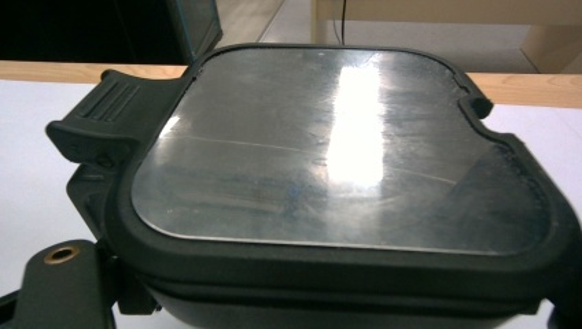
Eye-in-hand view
### Tell me the distance from the viewpoint to the spot at pixel (x=511, y=78).
A: 46.0cm
B: 30.0cm
B

### Report the depth value at the spot at pixel (x=65, y=66).
A: 38.5cm
B: 24.3cm
A

### Please report the distance between the lens and the spot at pixel (x=37, y=113).
A: 27.6cm
B: 43.0cm
A

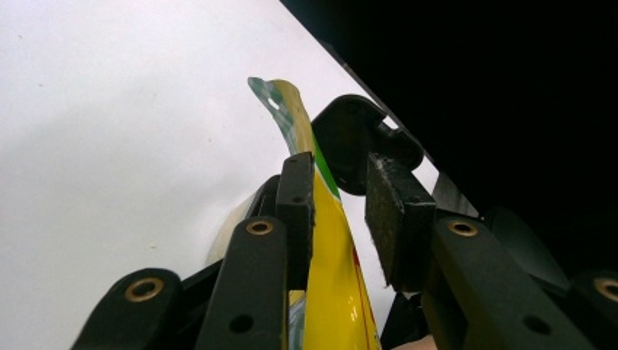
### Tell me the distance from the viewpoint to the spot at pixel (x=115, y=134).
A: 51.6cm
B: 26.0cm
C: 102.6cm
B

### Report the depth value at the spot at pixel (x=56, y=236).
A: 21.3cm
B: 74.8cm
C: 40.0cm
A

### Please report the distance between the lens and the spot at pixel (x=115, y=73).
A: 27.9cm
B: 40.2cm
A

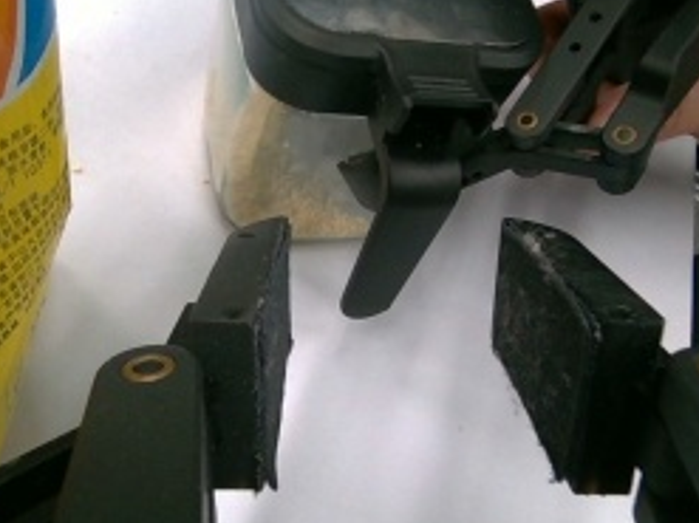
### Tell me the distance from the viewpoint to the spot at pixel (x=241, y=49).
A: 14.7cm
B: 21.5cm
C: 31.5cm
D: 10.0cm
A

### Report the depth value at the spot at pixel (x=522, y=433).
A: 14.2cm
B: 20.1cm
C: 28.5cm
D: 40.3cm
B

### Please report the distance between the lens and the spot at pixel (x=329, y=111).
A: 22.0cm
B: 33.8cm
C: 51.8cm
D: 14.4cm
D

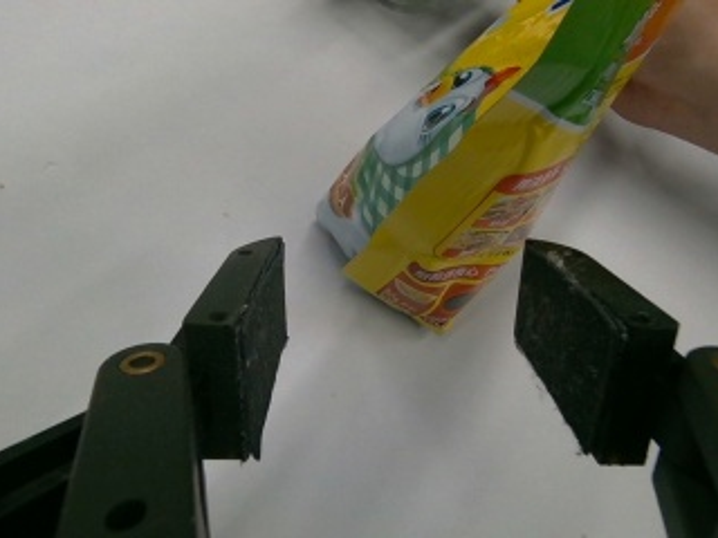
### Tell me the distance from the viewpoint to the spot at pixel (x=232, y=52).
A: 37.4cm
B: 23.9cm
C: 58.5cm
D: 91.7cm
B

### Report the depth value at the spot at pixel (x=99, y=301).
A: 23.5cm
B: 34.0cm
C: 16.2cm
D: 49.1cm
C

### Please report the distance between the lens and the spot at pixel (x=339, y=270).
A: 11.0cm
B: 19.5cm
B

